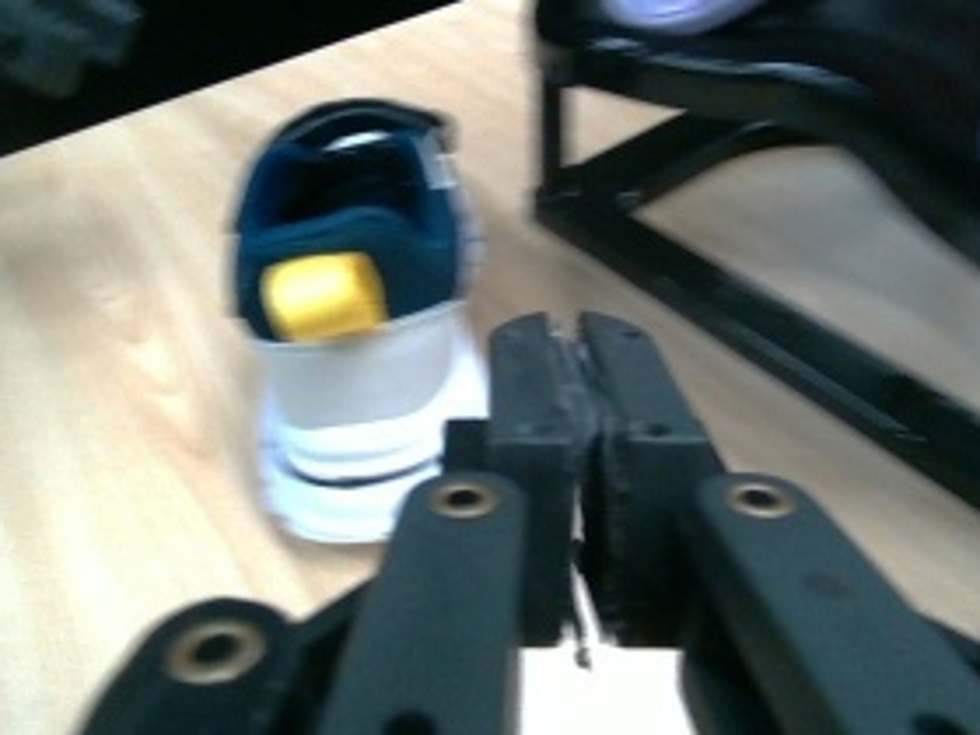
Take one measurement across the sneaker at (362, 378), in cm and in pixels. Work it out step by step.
Real span ≈ 14.6 cm
Edge pixels: (349, 102), (370, 539)
Span in the image = √((370 − 349)² + (539 − 102)²) = 438 px
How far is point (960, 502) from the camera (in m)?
0.245
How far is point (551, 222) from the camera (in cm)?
35.8
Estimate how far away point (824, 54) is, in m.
0.231
